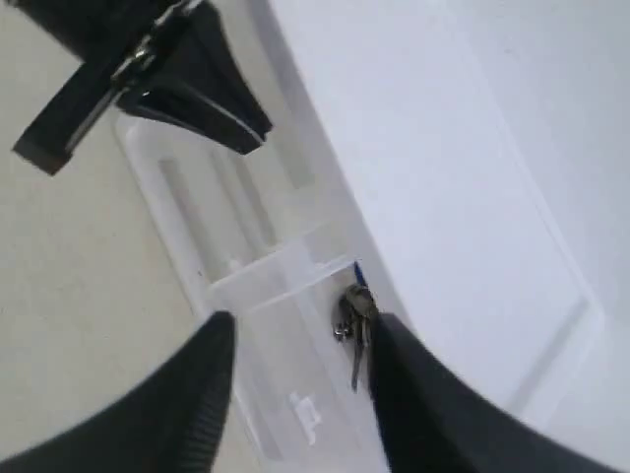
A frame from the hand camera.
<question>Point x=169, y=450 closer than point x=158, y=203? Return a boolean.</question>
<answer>True</answer>
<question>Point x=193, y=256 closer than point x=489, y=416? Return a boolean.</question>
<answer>False</answer>
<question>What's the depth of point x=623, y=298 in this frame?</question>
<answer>Approximately 413 mm.</answer>
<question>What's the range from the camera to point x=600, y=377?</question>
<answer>Close to 437 mm.</answer>
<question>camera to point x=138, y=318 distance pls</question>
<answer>Around 404 mm.</answer>
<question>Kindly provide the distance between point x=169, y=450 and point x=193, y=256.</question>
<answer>Approximately 400 mm.</answer>
